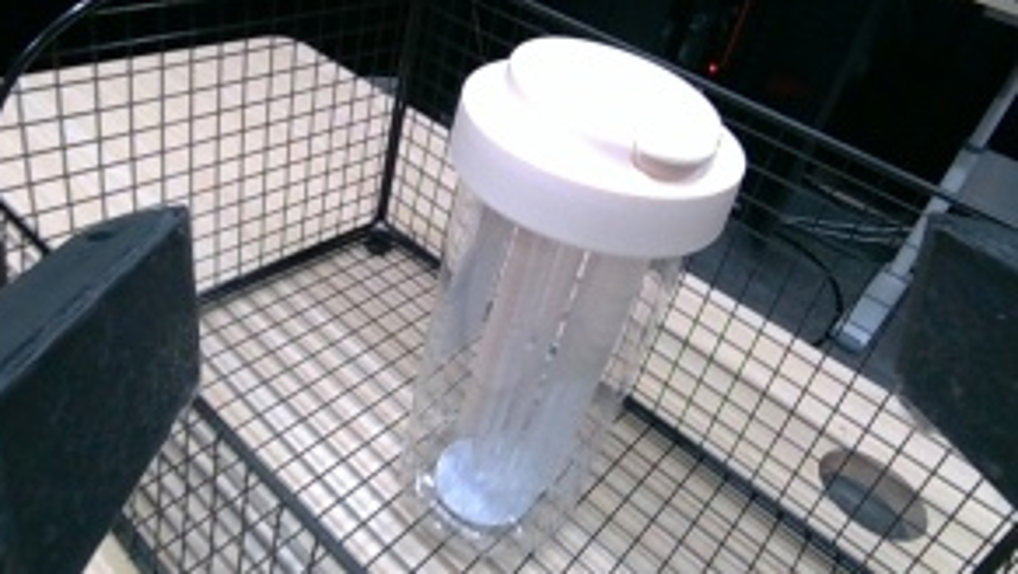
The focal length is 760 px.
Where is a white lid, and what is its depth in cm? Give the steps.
Position in the image: (599, 152)
Edge pixels: (459, 101), (731, 192)
Apparent span = √((731 − 459)² + (192 − 101)²) = 287 px
True span ≈ 7.7 cm
Depth = focal length × true span ÷ apparent span = 760 × 7.7 ÷ 287 = 20.4 cm
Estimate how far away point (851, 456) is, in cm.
36.9
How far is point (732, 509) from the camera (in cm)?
32.7
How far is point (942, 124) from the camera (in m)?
1.678
